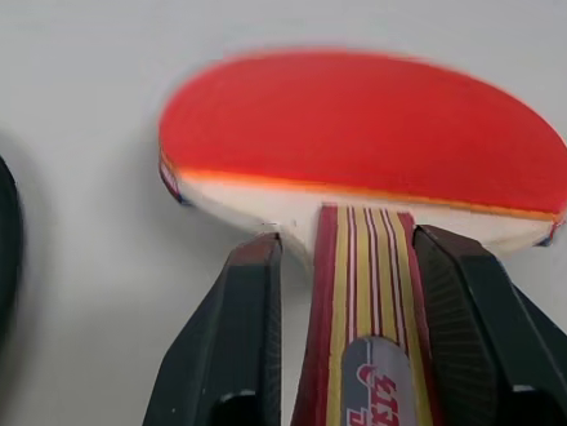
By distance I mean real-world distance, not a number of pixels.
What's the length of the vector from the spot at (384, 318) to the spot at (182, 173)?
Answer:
8.4 centimetres
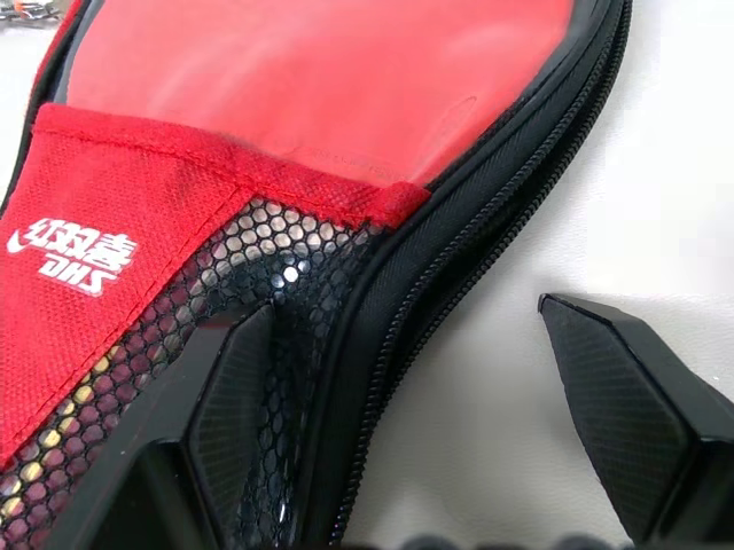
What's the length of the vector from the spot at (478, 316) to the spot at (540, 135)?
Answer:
4.6 centimetres
